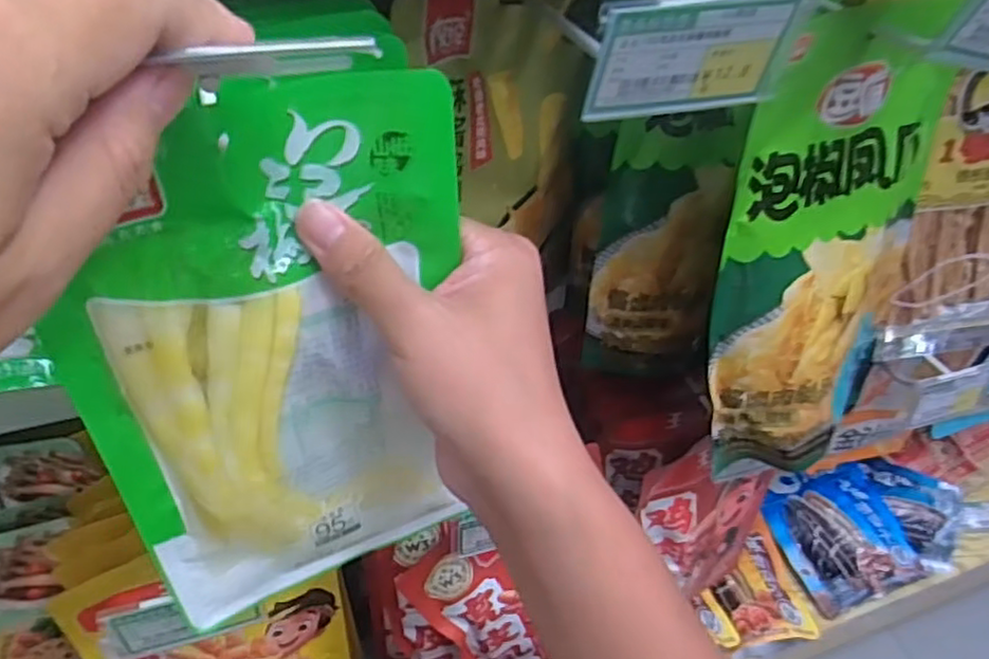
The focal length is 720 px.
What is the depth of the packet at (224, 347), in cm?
29.5
